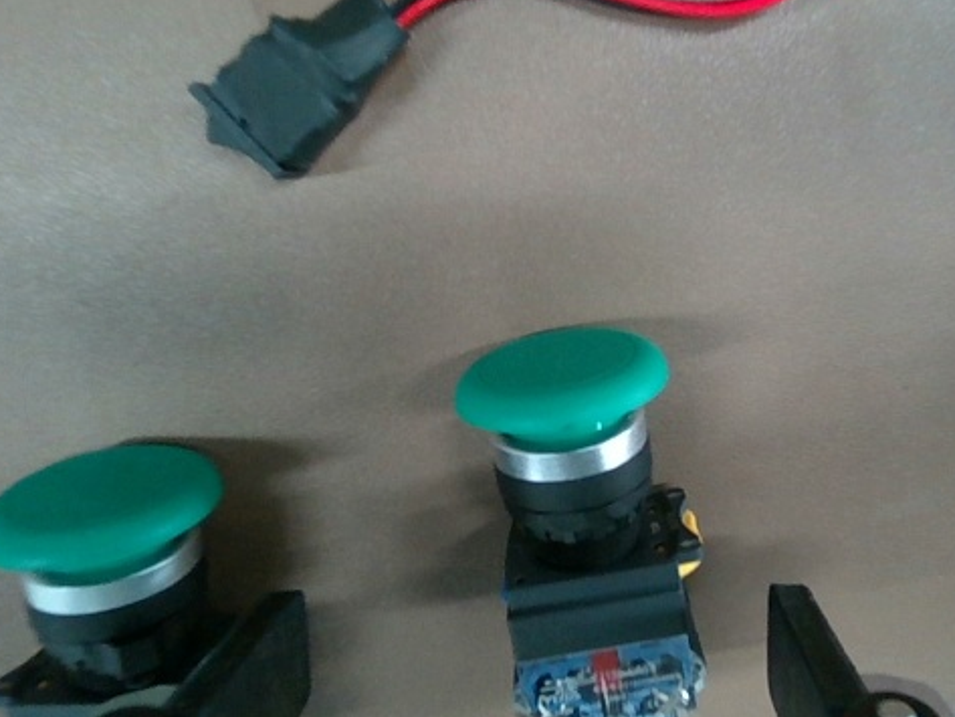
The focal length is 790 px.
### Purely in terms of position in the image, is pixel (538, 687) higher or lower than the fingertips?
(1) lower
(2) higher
(1)

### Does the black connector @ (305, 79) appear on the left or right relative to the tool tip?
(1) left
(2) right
(1)

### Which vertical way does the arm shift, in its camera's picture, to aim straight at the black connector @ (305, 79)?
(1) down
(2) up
(2)

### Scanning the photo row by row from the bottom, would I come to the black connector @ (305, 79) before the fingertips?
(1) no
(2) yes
(1)

